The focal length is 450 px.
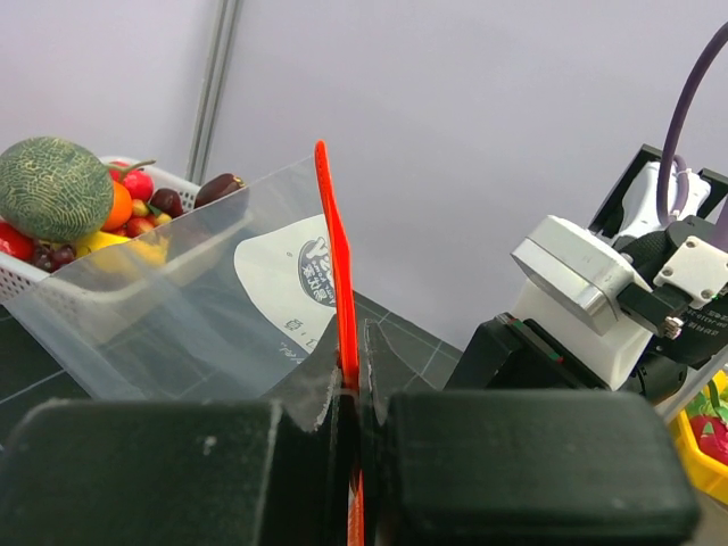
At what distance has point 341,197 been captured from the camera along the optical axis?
86.4 cm

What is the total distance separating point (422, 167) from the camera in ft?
2.59

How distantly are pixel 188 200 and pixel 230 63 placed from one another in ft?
1.07

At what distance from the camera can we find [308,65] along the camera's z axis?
0.81m

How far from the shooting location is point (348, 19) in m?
0.76

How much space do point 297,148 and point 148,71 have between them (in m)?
0.28

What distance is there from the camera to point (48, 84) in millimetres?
630

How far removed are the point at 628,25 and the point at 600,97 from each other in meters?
0.10

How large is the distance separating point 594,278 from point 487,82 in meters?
0.64

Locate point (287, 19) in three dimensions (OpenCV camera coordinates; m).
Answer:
(-0.141, -0.464, 0.803)

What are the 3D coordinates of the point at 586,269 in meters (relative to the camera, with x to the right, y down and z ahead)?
(0.083, -0.002, 0.166)

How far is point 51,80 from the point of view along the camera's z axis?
0.63 meters

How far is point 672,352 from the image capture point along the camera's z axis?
8.96 inches

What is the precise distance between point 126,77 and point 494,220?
26.03 inches

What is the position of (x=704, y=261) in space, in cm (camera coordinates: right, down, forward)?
(11.9, -0.5, 15.5)

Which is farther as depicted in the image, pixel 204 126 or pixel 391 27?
pixel 204 126

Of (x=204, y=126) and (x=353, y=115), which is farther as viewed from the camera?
(x=204, y=126)

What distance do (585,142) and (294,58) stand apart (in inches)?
20.78

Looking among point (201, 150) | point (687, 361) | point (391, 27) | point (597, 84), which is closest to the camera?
point (687, 361)

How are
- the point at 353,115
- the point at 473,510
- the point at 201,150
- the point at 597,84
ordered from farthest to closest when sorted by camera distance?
the point at 201,150 → the point at 353,115 → the point at 597,84 → the point at 473,510

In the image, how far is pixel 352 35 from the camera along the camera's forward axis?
76.8 cm

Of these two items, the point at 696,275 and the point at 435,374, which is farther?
the point at 435,374

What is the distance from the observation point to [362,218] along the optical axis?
0.86 m
